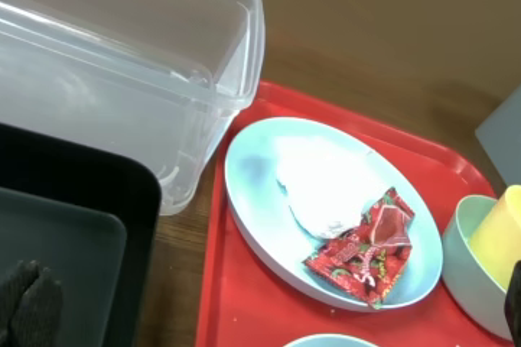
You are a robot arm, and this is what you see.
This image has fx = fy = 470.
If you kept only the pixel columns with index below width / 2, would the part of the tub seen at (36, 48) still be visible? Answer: Yes
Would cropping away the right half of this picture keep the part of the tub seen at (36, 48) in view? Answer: Yes
